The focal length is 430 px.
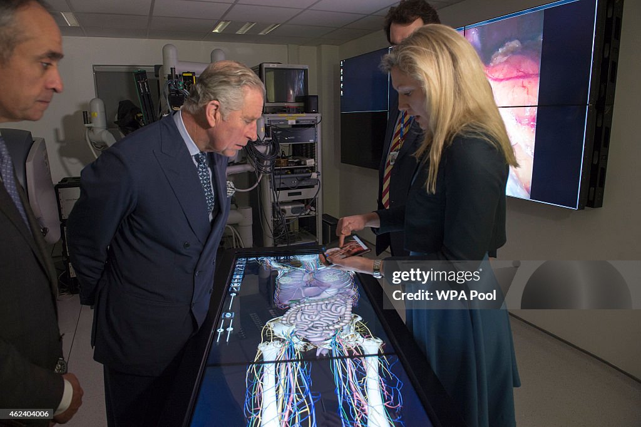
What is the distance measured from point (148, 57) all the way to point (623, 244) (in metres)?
4.70

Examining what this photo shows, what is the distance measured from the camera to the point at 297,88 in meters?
4.24

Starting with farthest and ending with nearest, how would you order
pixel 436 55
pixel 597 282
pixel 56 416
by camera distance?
pixel 597 282 → pixel 436 55 → pixel 56 416

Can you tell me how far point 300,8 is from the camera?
3.51 meters

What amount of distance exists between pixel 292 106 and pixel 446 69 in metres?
3.22

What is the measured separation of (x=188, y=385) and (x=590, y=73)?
2442 millimetres

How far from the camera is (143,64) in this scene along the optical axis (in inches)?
186

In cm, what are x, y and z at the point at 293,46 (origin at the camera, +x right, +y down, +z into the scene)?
(-34, -210, 536)

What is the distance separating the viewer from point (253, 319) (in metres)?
1.33

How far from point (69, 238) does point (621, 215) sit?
2.63 m

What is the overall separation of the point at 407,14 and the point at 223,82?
1.15m

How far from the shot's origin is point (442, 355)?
4.17ft

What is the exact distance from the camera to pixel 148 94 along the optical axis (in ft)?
13.0

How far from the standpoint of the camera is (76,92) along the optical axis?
14.9 ft

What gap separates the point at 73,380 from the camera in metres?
0.91

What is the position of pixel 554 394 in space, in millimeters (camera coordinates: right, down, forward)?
(1266, 978, 2309)

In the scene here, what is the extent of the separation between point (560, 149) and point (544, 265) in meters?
0.79

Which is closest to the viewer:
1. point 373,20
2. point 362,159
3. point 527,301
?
point 527,301

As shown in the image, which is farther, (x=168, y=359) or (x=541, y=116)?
(x=541, y=116)

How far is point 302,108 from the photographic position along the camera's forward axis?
429 centimetres

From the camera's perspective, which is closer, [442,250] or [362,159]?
[442,250]

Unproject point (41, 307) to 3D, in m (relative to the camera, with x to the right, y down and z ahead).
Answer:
(-0.58, 0.19, 0.88)

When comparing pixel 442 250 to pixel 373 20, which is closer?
pixel 442 250
